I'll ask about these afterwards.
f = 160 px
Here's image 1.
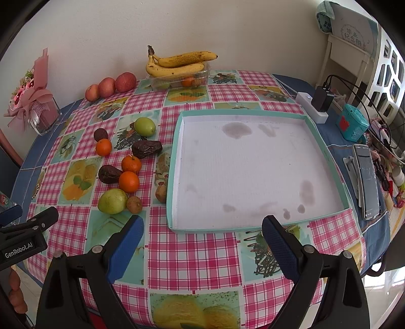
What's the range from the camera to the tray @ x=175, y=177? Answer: Roughly 23.4 centimetres.
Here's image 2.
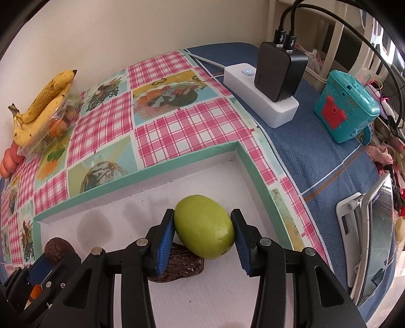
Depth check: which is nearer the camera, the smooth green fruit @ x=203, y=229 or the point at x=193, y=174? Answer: The smooth green fruit @ x=203, y=229.
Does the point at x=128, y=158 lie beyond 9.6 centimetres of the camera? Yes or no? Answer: Yes.
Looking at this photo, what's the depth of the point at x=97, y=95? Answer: Roughly 23.9 centimetres.
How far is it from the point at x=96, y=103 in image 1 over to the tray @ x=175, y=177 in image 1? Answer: Roughly 45.6 centimetres.
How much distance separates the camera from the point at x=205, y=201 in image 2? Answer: Roughly 10.3 centimetres.
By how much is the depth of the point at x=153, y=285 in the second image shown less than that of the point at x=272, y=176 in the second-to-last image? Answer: 12.8 centimetres.
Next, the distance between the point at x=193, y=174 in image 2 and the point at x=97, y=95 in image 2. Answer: Roughly 28.1 centimetres.
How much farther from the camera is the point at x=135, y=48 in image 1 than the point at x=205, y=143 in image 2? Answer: 21.9 centimetres.
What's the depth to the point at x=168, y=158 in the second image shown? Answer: Roughly 15.5 centimetres.
